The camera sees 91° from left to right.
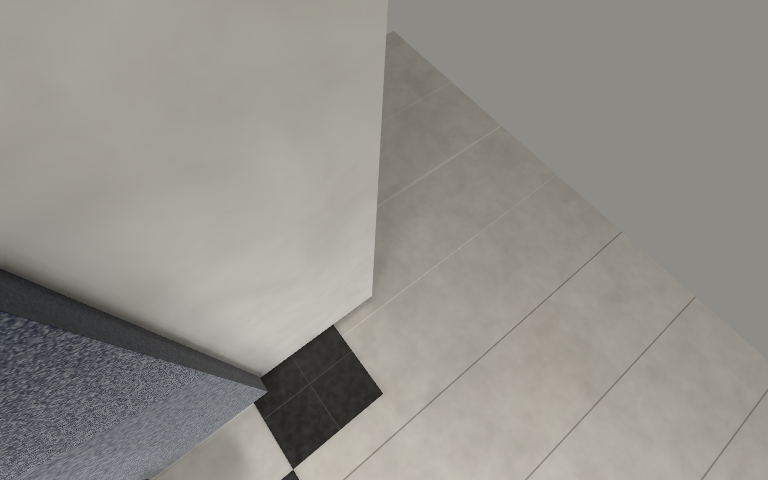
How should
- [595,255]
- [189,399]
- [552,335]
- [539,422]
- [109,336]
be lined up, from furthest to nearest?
[595,255]
[552,335]
[539,422]
[189,399]
[109,336]

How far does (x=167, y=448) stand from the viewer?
5.472 ft

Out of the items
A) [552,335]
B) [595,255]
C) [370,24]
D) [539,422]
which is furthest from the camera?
[595,255]

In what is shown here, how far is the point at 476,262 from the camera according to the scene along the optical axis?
8.352 ft

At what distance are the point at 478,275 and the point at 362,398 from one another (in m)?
1.06

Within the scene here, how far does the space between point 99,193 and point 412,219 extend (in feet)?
7.03

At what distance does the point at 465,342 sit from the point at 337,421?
87.1 cm

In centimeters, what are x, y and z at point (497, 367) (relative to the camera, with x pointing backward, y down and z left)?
(-225.8, 75.9, -67.6)

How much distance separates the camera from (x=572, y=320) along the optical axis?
2403mm

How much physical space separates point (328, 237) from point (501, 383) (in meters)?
1.51

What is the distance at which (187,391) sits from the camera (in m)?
1.30

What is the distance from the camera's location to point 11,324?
1.937 ft

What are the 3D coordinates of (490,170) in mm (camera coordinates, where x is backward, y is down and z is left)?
(-2879, -528, -808)

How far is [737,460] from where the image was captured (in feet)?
6.90

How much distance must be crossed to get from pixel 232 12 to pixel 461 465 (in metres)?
2.23

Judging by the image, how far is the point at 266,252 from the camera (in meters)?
1.14

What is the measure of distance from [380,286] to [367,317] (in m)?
0.22

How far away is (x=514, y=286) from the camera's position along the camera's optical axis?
2484 millimetres

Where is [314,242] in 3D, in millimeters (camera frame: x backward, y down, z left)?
(-1297, 9, 238)

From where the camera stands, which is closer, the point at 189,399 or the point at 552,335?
the point at 189,399

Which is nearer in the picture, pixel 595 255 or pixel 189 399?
pixel 189 399

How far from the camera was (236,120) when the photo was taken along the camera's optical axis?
70.1cm

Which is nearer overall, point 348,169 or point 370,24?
point 370,24
